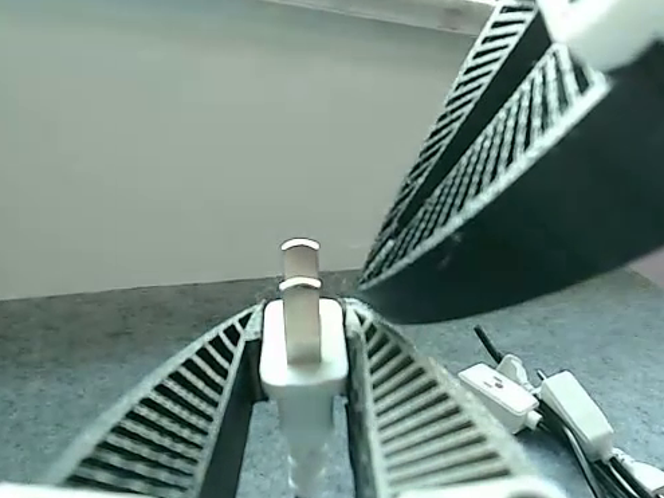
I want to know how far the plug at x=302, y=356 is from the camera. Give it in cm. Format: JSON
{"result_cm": 10.9}
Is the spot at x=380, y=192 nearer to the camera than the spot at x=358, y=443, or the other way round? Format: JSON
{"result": "spot at x=358, y=443"}
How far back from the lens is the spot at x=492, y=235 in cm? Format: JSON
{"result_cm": 8.0}
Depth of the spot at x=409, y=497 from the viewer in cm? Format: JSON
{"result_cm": 7.8}
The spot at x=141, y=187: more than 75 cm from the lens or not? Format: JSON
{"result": false}
